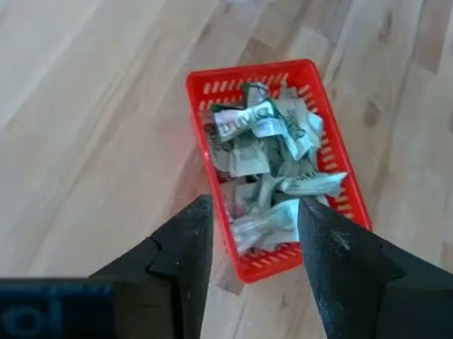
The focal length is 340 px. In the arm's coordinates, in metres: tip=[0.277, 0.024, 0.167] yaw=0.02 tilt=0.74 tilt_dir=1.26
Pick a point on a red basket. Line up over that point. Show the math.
Red basket: at (213, 85)
Spot straight below the gripper: (183, 251)
Gap right in the image ~ 0.010 m
Gap up in the image ~ 0.122 m
Image right, in the arm's axes = (cos(yaw), sin(yaw)) = (cos(0.02), sin(0.02)) = (1.000, 0.020)
Image up, in the arm's axes = (-sin(yaw), cos(yaw)) = (-0.020, 1.000)
Move = gap right * image right + gap up * image up = 0.010 * (1.000, 0.020) + 0.122 * (-0.020, 1.000) = (0.008, 0.122) m
New position = tip + move = (0.277, 0.024) + (0.008, 0.122) = (0.285, 0.146) m
Length of the move = sqrt(0.008**2 + 0.122**2) = 0.122 m
Lined up before moving (within 0.02 m)? 0.122 >= 0.02, so no
